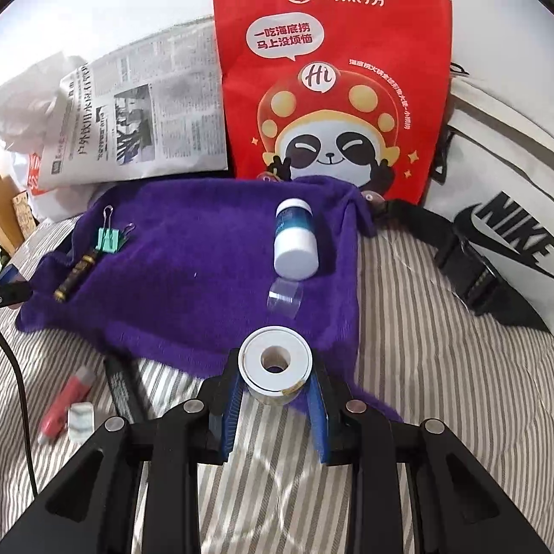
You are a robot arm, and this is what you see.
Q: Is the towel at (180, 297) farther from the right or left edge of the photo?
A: right
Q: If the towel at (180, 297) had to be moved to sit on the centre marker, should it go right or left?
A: right
